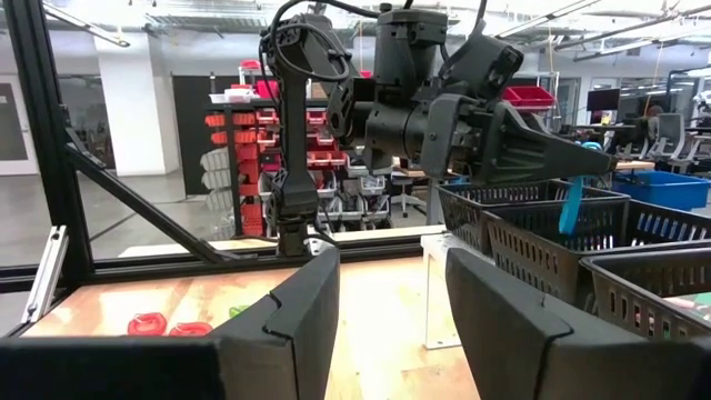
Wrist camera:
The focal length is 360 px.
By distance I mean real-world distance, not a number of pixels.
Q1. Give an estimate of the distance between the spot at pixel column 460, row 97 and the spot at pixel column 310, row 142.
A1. About 2070 millimetres.

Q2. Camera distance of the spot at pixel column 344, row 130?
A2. About 381 millimetres.

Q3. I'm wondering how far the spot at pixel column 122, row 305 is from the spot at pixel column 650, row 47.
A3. About 6477 millimetres.

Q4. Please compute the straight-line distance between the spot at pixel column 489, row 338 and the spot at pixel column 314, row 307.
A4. About 39 millimetres.

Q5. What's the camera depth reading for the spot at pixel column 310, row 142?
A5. About 2247 millimetres.

